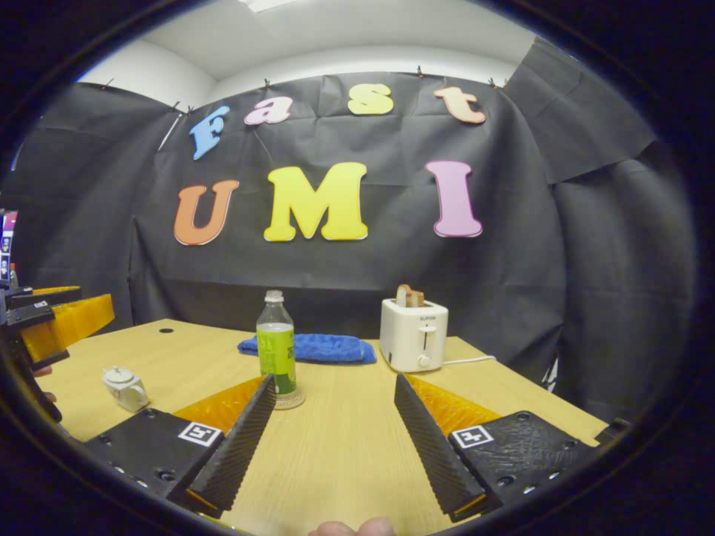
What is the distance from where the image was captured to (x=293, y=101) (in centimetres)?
88.0

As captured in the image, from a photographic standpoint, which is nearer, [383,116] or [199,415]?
[199,415]

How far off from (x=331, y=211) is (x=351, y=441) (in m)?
0.742

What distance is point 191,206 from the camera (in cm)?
87.8

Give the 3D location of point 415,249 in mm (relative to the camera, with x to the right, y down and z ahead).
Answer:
(186, -66, 732)

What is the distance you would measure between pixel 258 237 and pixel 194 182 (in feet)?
1.879

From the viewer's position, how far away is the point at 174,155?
0.943 meters

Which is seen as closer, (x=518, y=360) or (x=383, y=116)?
(x=518, y=360)

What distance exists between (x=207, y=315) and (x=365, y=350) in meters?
0.688

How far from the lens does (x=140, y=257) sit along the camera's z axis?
88.2 cm

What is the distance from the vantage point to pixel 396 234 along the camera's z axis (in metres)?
0.746

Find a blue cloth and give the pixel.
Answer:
(308, 348)

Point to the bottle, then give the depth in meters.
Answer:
(276, 343), 0.331 meters

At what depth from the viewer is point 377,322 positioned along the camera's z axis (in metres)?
0.751

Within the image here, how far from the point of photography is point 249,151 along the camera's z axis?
874mm

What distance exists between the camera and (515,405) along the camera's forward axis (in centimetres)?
26.8

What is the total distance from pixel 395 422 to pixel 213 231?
38.38 inches

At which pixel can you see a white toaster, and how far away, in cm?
[413, 335], 47.4 cm

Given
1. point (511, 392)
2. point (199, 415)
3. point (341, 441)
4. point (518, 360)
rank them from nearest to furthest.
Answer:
point (199, 415) → point (341, 441) → point (511, 392) → point (518, 360)

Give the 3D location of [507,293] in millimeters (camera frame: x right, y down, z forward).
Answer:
(505, 93, 673)
